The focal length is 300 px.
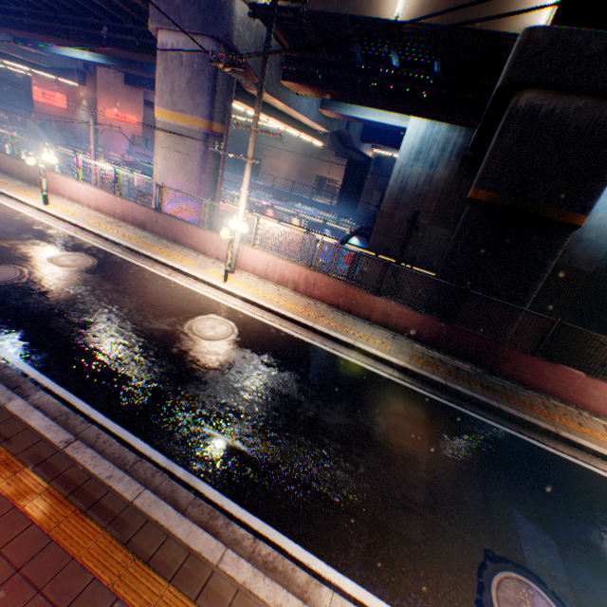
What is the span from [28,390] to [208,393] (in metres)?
3.02

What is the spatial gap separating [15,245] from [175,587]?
11.7m

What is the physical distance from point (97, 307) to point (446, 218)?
18686 mm

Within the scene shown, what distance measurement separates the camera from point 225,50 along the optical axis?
1209cm

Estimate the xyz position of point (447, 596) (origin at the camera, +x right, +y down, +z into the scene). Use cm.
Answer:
(194, 394, 409)

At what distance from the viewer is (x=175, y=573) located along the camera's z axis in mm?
3457

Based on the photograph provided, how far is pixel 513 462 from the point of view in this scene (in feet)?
21.9

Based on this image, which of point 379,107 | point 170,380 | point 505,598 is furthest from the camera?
point 379,107

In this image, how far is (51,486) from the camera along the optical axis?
393 centimetres

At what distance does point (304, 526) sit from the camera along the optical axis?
4.43 m

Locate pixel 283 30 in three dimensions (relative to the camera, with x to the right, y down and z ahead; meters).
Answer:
(-0.90, -12.07, 13.43)

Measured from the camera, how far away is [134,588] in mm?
3258

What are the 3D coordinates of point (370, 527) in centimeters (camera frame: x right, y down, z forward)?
(102, 344, 465)

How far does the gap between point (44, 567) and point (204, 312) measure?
645 centimetres

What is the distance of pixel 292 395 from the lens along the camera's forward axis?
6.87m

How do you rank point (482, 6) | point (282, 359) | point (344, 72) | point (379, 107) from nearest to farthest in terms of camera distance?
point (282, 359), point (482, 6), point (344, 72), point (379, 107)

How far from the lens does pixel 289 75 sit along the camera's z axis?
14938mm

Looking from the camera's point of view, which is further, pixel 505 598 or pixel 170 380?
pixel 170 380

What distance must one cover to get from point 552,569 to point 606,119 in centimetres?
1065

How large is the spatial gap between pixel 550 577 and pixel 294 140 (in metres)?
58.8

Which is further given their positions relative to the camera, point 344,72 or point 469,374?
point 344,72

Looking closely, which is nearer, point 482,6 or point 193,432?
point 193,432

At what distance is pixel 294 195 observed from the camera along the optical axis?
114 ft
